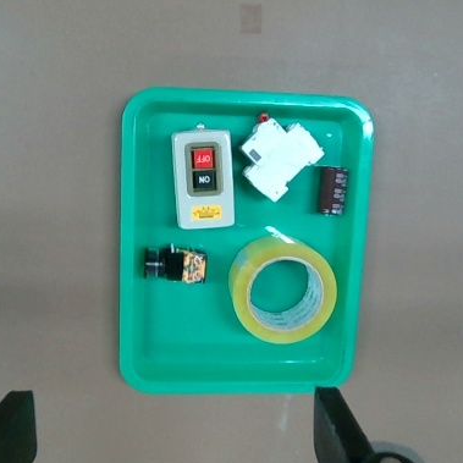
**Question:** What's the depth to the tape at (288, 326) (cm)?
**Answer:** approx. 51.4 cm

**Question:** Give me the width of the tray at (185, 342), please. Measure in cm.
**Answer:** approx. 26.1 cm

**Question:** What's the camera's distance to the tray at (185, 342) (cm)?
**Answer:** approx. 54.9 cm

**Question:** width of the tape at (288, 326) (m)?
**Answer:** approx. 0.118 m

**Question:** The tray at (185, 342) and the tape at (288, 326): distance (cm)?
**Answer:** approx. 12.3 cm

